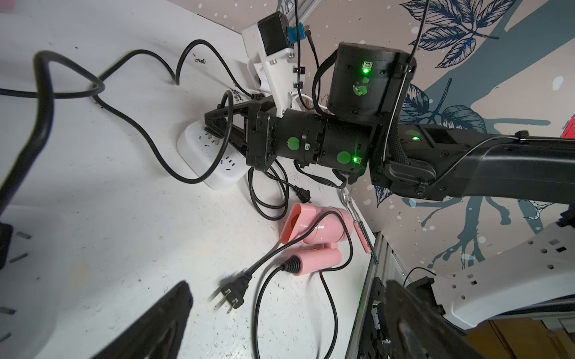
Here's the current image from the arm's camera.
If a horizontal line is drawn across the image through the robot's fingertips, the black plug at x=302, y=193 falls above it.
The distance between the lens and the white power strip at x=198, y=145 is 26.7 centimeters.
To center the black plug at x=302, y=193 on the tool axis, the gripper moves 3.4 centimeters to the right and 13.6 centimeters down.
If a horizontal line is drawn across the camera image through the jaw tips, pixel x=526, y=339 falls below it.
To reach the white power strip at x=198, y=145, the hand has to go left.
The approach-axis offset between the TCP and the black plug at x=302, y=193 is 30.2 centimeters.
